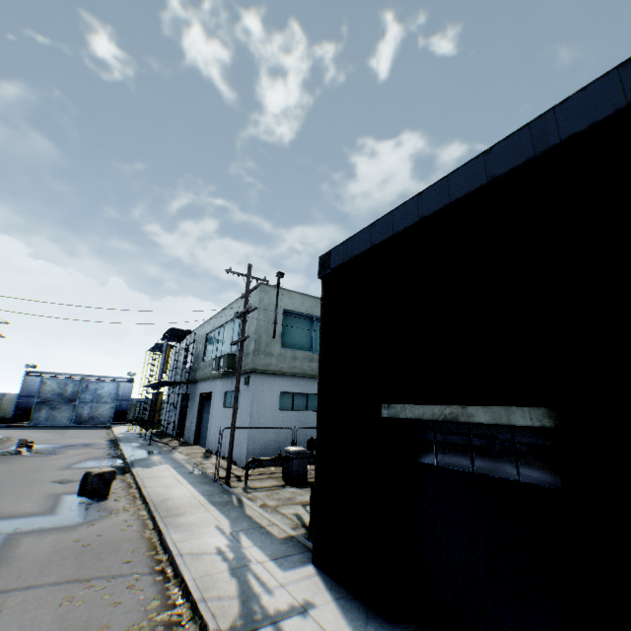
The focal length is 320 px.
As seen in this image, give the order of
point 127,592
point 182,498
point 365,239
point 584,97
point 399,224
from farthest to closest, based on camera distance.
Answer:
point 182,498 > point 127,592 > point 365,239 > point 399,224 > point 584,97

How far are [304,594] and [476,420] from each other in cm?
442

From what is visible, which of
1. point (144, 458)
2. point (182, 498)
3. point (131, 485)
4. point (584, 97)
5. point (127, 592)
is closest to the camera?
point (584, 97)

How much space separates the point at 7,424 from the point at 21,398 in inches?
114

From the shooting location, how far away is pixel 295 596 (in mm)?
5488

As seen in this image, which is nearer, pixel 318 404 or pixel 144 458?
pixel 318 404

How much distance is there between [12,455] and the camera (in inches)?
733

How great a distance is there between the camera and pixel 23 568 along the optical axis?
6438mm

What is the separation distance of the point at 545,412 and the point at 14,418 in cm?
5079

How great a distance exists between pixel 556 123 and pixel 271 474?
16.0m

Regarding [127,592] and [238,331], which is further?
[238,331]

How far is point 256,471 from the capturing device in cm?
1564

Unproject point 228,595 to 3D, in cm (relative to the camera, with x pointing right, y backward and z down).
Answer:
(-151, -547, 484)

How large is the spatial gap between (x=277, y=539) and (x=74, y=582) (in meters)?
4.10

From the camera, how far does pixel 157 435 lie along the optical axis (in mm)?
30484

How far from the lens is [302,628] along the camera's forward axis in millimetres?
4715

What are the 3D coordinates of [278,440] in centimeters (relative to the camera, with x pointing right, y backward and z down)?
(-200, -1708, 675)

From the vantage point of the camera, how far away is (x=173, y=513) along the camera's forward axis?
9.38 metres

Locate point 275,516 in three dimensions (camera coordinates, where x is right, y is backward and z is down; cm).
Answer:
(-120, -946, 602)

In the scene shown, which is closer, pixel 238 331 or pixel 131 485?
pixel 131 485

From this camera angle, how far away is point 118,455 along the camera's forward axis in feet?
65.3

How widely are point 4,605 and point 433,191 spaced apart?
9.35 meters

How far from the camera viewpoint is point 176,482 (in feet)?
42.4
